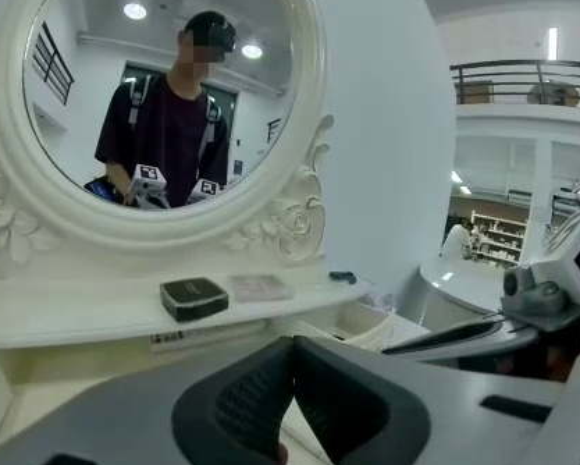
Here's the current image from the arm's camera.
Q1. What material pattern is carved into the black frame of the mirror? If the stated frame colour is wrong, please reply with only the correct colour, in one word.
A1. White

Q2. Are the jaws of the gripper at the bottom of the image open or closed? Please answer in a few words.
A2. Closed, with the tips together.

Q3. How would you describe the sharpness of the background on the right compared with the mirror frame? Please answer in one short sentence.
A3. The background on the right appears less sharp than the mirror frame.

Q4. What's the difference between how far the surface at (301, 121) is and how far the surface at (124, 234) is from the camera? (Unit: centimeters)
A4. 13.7 cm

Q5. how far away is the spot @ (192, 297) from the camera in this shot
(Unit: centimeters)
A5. 21.3 cm

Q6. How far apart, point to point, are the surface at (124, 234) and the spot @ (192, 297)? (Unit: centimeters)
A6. 12.6 cm

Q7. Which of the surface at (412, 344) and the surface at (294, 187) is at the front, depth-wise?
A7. The surface at (412, 344)

